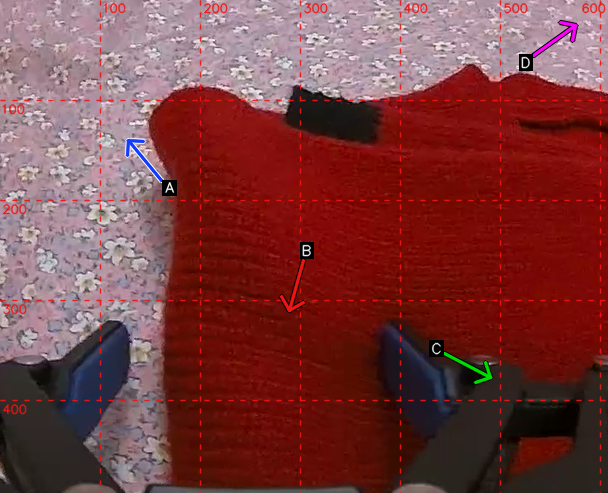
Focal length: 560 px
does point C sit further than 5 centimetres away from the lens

Yes

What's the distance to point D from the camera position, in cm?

30.7

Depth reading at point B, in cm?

13.9

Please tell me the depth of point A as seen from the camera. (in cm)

23.7

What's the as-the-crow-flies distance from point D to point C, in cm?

29.8

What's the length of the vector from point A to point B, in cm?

13.8

